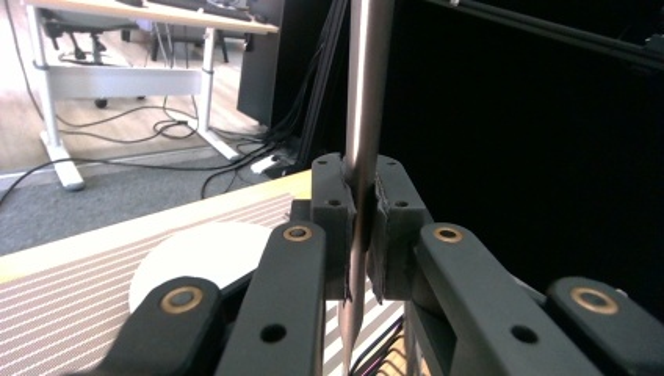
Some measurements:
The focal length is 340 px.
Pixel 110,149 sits 1.77 m from the camera.
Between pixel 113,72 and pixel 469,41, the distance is 1.65 m.
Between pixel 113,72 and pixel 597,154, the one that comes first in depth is pixel 597,154.
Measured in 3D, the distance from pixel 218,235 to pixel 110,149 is 1.69 m.
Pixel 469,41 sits 1.18 m from the camera.
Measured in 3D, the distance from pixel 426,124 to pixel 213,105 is 1.84 m.
